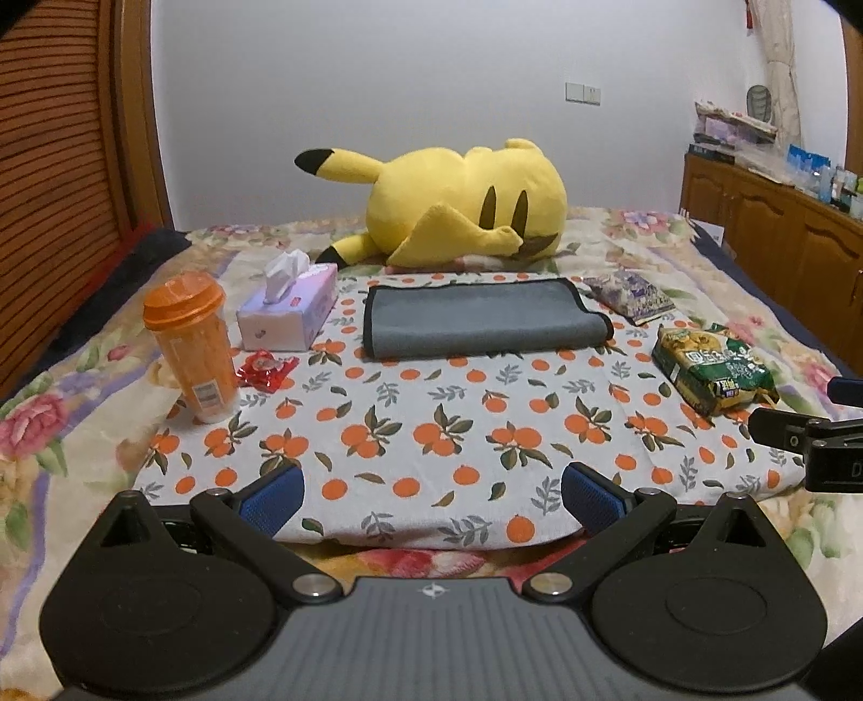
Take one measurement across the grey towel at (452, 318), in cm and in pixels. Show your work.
True size ≈ 30.0 cm
Edge pixels: (364, 322), (601, 313)
Apparent size = √((601 − 364)² + (322 − 313)²) = 237 px
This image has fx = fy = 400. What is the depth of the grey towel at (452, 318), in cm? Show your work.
Depth = focal length × true size / apparent size = 400 × 30.0 / 237 = 50.6 cm
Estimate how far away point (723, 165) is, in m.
1.25
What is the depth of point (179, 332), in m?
0.29
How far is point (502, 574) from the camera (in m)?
0.26
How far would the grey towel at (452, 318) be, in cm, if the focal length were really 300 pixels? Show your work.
Depth = focal length × true size / apparent size = 300 × 30.0 / 237 = 38.0 cm
